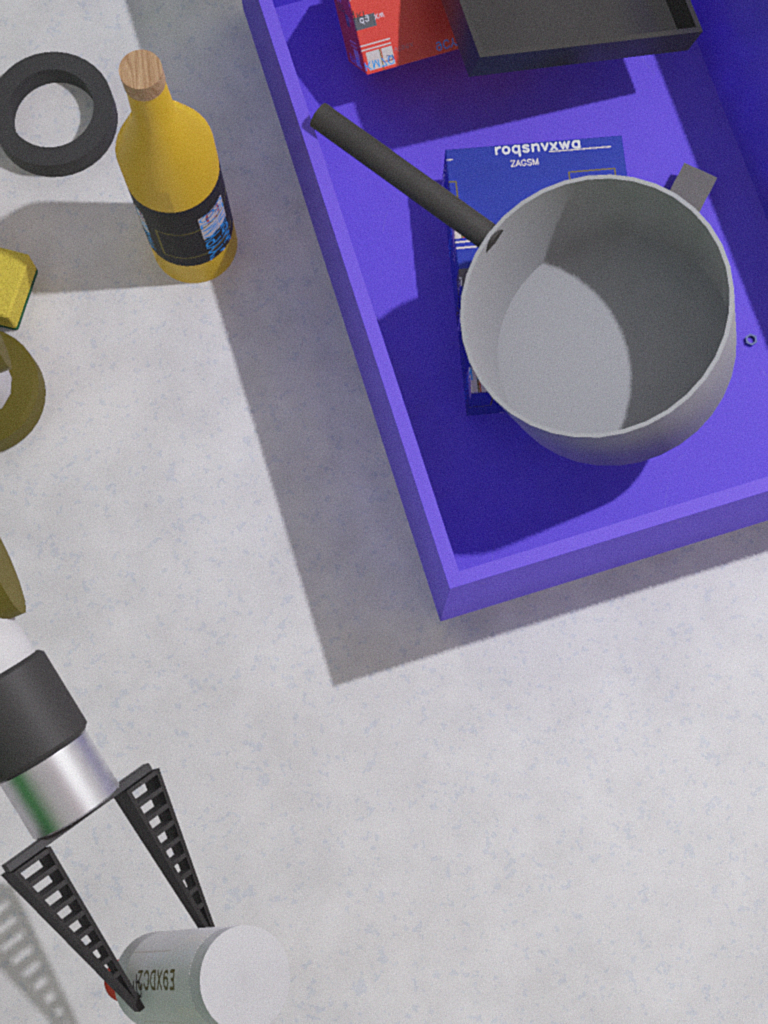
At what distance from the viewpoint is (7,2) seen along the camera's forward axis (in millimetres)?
1333

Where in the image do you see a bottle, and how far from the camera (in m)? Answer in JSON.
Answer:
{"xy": [173, 176], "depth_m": 1.081}

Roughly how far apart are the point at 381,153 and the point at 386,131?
8.57 inches

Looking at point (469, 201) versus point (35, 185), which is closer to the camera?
point (469, 201)

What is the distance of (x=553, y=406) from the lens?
3.806 ft

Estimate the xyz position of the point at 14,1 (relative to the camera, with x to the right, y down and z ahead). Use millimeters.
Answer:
(-343, -474, 1333)

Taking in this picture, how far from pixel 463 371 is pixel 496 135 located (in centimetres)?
23.2

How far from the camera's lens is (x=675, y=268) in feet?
3.78

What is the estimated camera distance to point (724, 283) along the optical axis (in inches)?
42.59

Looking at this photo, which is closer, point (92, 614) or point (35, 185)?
point (92, 614)

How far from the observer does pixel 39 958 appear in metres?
1.15

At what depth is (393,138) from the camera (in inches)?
51.25

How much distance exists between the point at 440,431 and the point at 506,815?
0.33 meters

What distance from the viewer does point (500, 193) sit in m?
1.22

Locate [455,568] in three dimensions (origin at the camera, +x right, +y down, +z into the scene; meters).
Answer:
(0.052, 0.041, 1.047)

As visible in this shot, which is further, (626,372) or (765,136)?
(765,136)

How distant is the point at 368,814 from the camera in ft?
3.86

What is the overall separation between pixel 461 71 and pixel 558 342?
312 millimetres
